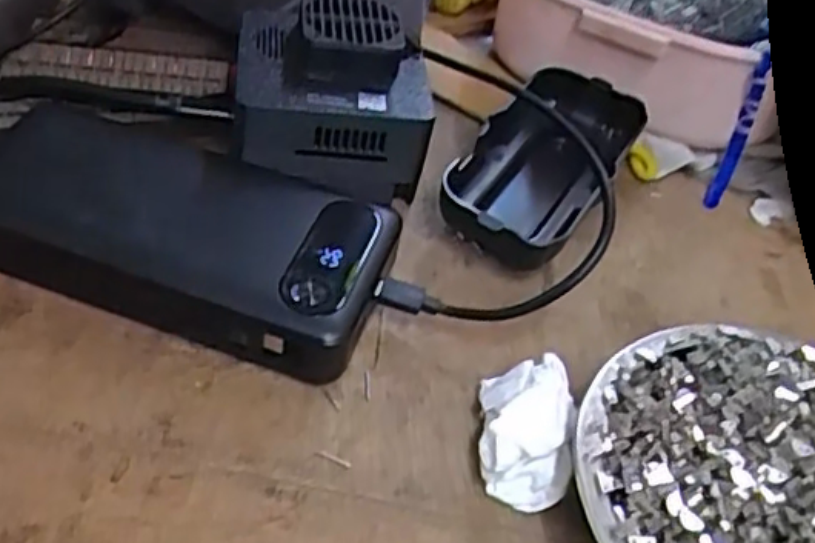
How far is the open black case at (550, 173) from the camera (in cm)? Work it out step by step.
Edges: (606, 81), (473, 243)
Real span ~ 8.5 cm
Span in the image = sqrt((606 - 473)**2 + (243 - 81)**2) = 210 px
Focal length ~ 870 px
Depth = focal length * real span / span in the image = 870 * 8.5 / 210 = 35.2 cm
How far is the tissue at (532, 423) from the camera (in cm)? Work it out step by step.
Edges: (527, 359), (527, 513)
Real span ~ 4.7 cm
Span in the image = 513 - 359 = 154 px
Depth = focal length * real span / span in the image = 870 * 4.7 / 154 = 26.6 cm
